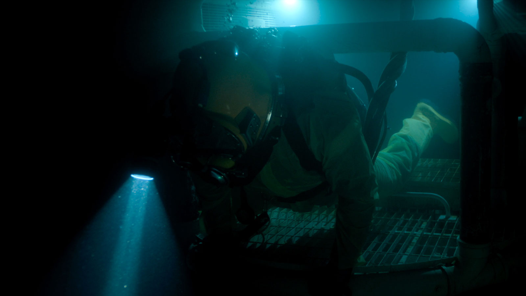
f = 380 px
- What width must the gripper clear to close on the vertical pipe at column 476, row 152?
- 9.2 centimetres
- To pick up the diving helmet at column 225, row 112, how wide is it across?
- 30.9 centimetres
